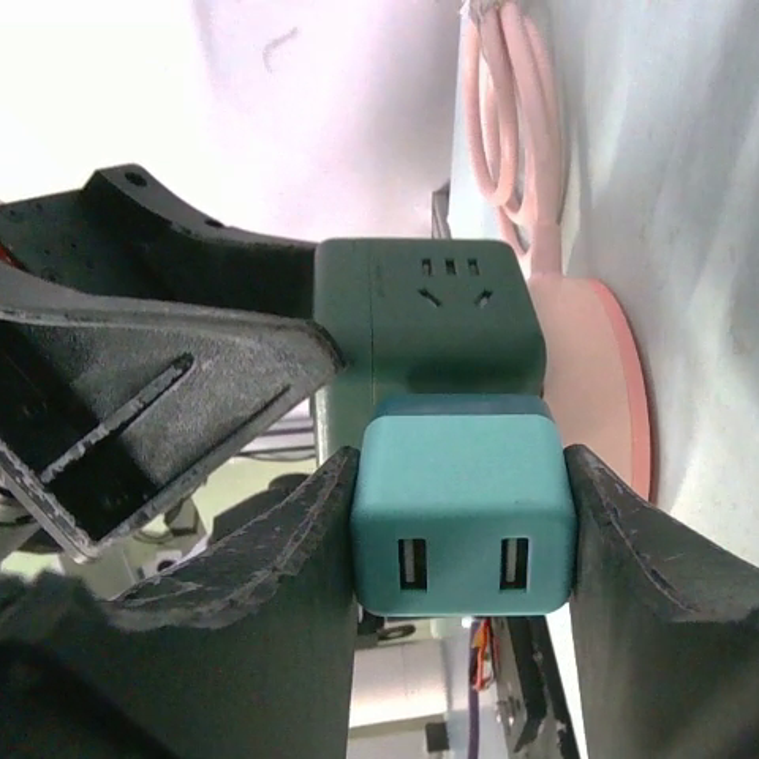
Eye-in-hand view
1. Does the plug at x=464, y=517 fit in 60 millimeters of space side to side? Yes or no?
yes
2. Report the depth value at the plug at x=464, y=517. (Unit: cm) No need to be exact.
I'd estimate 12 centimeters.
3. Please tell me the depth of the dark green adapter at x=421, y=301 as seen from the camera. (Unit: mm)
Roughly 179 millimeters from the viewpoint.
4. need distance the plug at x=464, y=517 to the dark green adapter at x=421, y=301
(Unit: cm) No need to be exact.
It comes to 8 centimeters.
